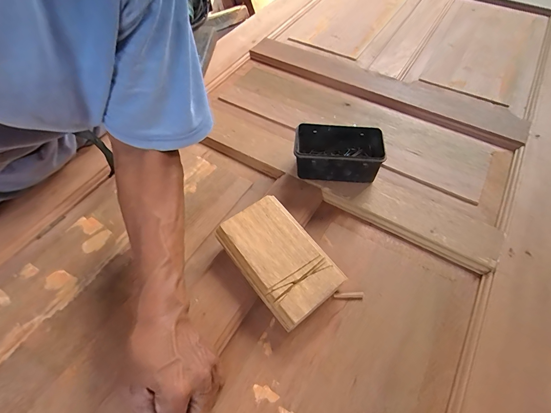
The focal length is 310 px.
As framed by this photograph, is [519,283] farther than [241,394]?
Yes

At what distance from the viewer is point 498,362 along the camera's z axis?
36.4cm

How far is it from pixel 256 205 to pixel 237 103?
29.8cm

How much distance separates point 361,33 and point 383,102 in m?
0.247

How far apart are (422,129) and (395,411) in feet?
1.612

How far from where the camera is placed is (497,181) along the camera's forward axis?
1.717 feet

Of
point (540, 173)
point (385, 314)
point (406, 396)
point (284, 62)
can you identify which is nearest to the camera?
point (406, 396)

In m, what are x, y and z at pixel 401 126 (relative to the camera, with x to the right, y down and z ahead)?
(0.253, -0.159, 0.599)

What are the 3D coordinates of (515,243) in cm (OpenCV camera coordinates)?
(36.8, 5.7, 44.7)

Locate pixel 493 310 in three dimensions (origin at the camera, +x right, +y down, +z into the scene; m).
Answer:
(0.300, 0.143, 0.403)

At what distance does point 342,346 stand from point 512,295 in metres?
0.250

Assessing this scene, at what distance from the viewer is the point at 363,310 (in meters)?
0.411

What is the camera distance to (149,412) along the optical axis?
0.328m

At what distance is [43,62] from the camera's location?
236 millimetres

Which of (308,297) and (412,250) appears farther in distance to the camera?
(412,250)

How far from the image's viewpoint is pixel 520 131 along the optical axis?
1.887 ft

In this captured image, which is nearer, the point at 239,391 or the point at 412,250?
the point at 239,391

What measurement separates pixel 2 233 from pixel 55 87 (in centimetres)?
36.6

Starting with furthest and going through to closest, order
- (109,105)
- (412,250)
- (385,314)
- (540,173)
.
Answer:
(540,173) → (412,250) → (385,314) → (109,105)

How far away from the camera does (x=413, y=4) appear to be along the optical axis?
0.855 m

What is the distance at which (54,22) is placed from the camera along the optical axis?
22.4 centimetres

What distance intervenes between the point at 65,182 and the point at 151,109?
327 millimetres

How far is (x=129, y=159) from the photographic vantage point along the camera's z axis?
0.382m
